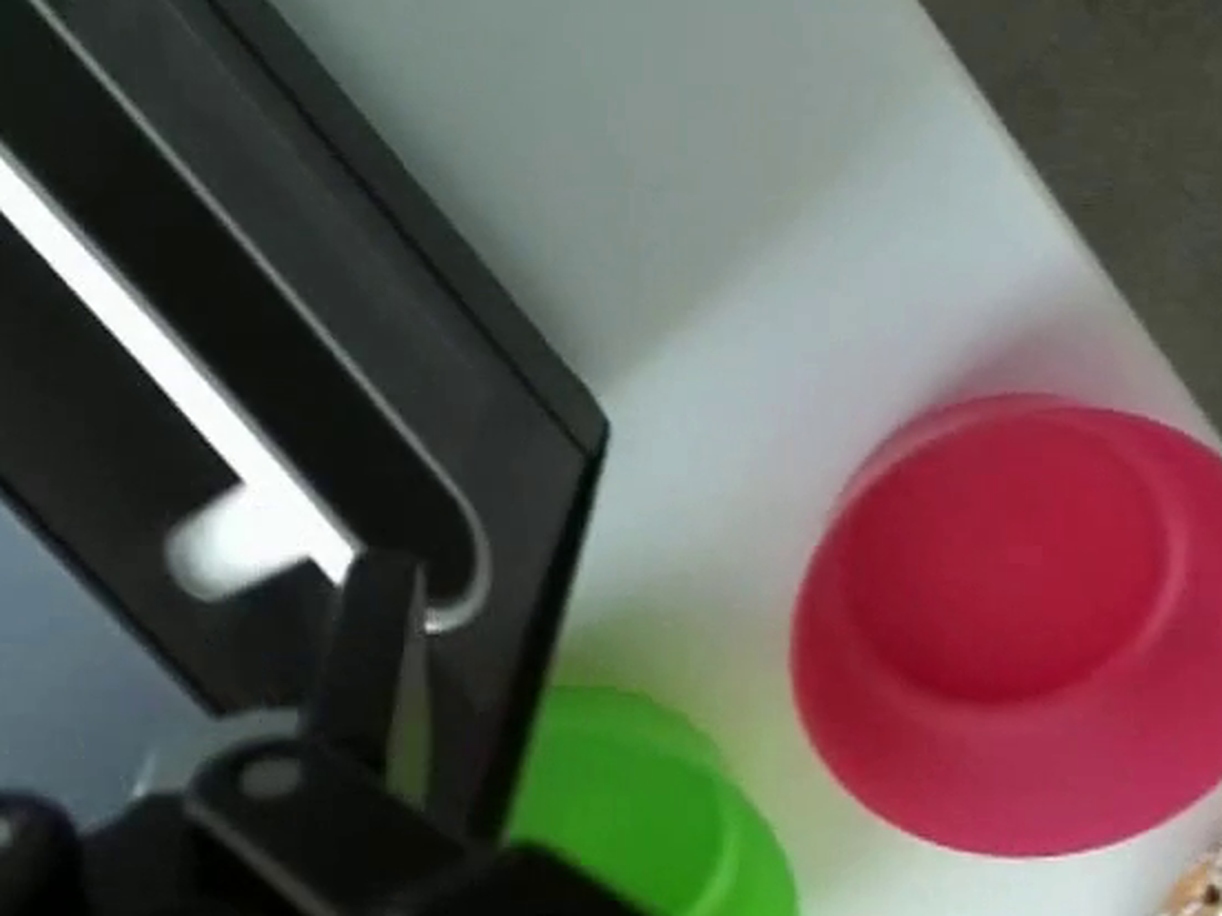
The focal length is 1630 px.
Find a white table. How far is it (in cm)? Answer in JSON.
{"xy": [726, 158], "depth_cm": 39.3}
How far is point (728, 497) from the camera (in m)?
0.423
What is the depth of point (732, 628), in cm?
43.4
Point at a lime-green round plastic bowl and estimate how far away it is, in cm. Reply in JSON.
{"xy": [679, 821], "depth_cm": 46.1}
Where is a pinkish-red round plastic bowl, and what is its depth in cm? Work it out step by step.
Location: (1034, 622)
Opposite edges: (997, 856), (1098, 406)
Size in the image = sqrt((1098 - 997)^2 + (856 - 406)^2) = 461 px
True size: about 11.6 cm
Depth = focal length * true size / size in the image = 1630 * 11.6 / 461 = 41.0 cm
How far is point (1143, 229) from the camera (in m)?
1.126
